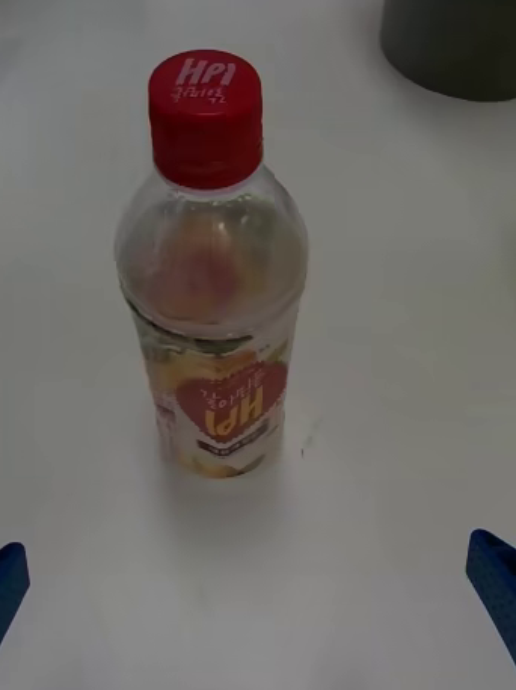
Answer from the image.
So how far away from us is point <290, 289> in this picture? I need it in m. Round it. ~0.20 meters
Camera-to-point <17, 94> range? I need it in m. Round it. ~0.48 meters
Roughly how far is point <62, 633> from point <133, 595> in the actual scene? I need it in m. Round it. ~0.04 meters
